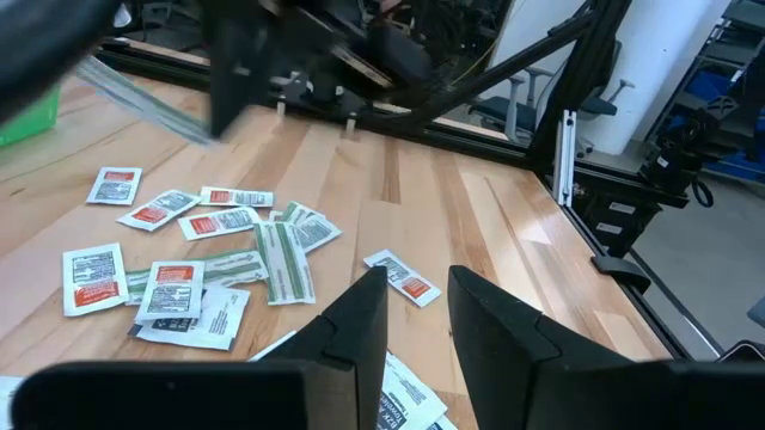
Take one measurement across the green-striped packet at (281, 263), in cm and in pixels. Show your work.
Physical span ≈ 3.1 cm
Opposite edges: (267, 266), (306, 259)
Span in pixels = √((306 − 267)² + (266 − 259)²) = 40 px
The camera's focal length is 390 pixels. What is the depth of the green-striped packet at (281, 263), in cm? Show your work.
Distance = focal length × physical span / span in pixels = 390 × 3.1 / 40 = 30.2 cm
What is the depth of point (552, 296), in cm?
34.9
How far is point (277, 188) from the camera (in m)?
0.393
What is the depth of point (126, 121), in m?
0.434
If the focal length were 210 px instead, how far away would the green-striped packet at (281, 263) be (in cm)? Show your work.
Distance = focal length × physical span / span in pixels = 210 × 3.1 / 40 = 16.3 cm
